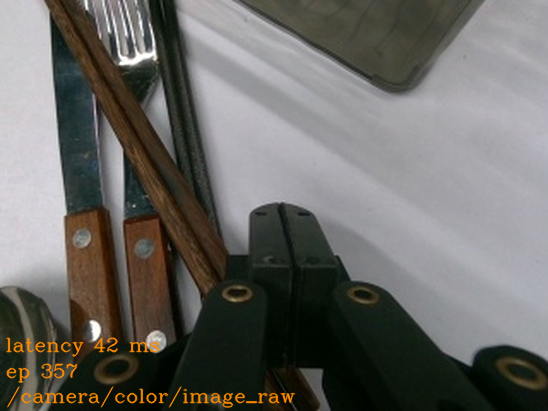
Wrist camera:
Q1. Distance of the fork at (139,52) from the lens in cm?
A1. Approximately 13.3 cm

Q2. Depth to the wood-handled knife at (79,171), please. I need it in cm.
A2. Approximately 11.8 cm

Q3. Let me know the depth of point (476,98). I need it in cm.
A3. Approximately 13.9 cm

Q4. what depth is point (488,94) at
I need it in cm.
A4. Approximately 13.9 cm

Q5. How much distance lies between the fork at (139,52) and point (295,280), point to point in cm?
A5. Approximately 10.7 cm

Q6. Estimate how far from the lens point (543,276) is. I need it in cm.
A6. Approximately 12.3 cm

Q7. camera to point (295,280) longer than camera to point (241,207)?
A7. Nope

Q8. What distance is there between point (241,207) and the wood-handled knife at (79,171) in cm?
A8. Approximately 5.5 cm

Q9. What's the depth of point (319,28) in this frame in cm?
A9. Approximately 12.9 cm

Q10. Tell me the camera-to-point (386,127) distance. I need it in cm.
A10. Approximately 13.4 cm

